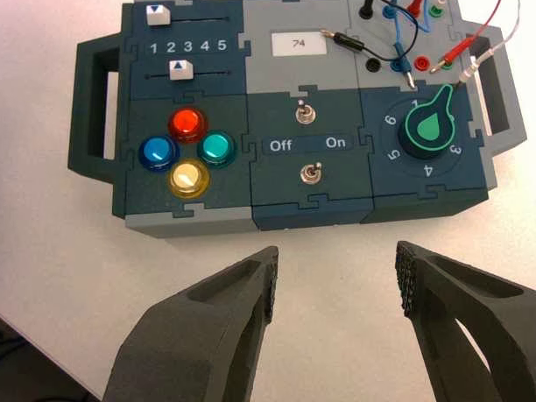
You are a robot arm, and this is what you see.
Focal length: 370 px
Q: For a two-finger grasp, how wide is the yellow button located at <188, 174>? Roughly is fine.
A: 3 cm
Q: Find the distance between the blue button located at <157, 151> and the camera.
A: 29 cm B: 127 cm C: 48 cm D: 78 cm
A: A
Q: Quick check: width of the orange-red button located at <188, 123>?
A: 5 cm B: 8 cm C: 3 cm D: 13 cm
A: C
Q: For the log: distance between the yellow button located at <188, 174> and the blue button located at <157, 151>? Roughly is fine.
A: 3 cm
